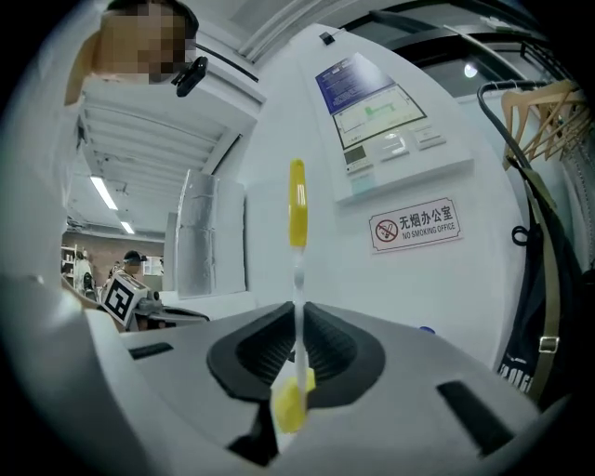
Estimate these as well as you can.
Operator: Work out whether the spot at pixel (399, 269) or the spot at pixel (242, 266) is the more distant one.
Robot: The spot at pixel (242, 266)
Operator: The spot at pixel (250, 121) from the spot at pixel (216, 204), distance?
Robot: 90.6 centimeters
Operator: How far away from the viewer does the spot at pixel (250, 121) sit?
Robot: 102.6 centimeters
Operator: Would the spot at pixel (376, 230) be farther from the viewpoint than the spot at pixel (216, 204)?
Robot: No
Operator: Which one's nearer, the spot at pixel (272, 197) or the spot at pixel (352, 313)?
Robot: The spot at pixel (352, 313)
